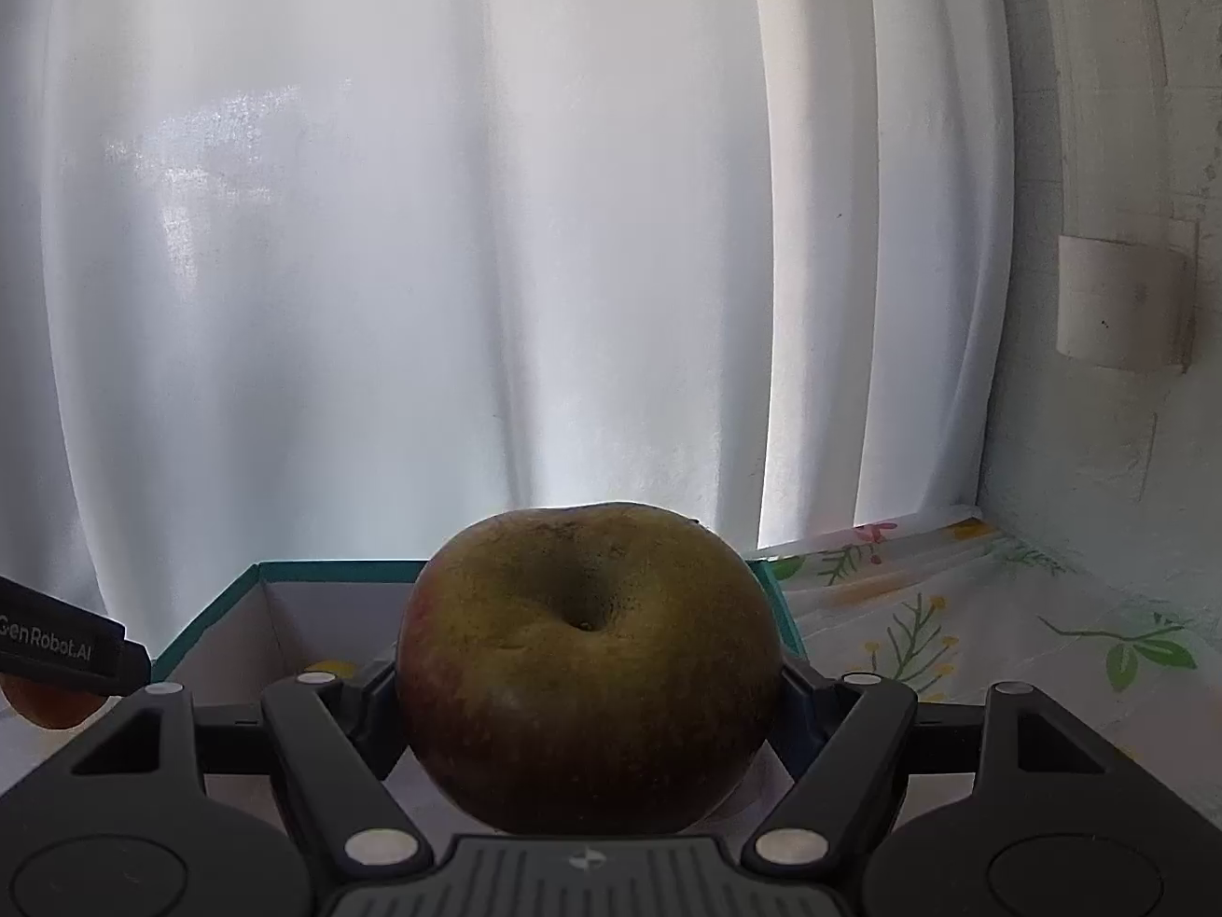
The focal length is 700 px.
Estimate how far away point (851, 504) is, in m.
0.545
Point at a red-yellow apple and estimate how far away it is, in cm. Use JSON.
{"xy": [589, 659], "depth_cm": 9.6}
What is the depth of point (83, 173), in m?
0.303
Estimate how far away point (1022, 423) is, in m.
0.508
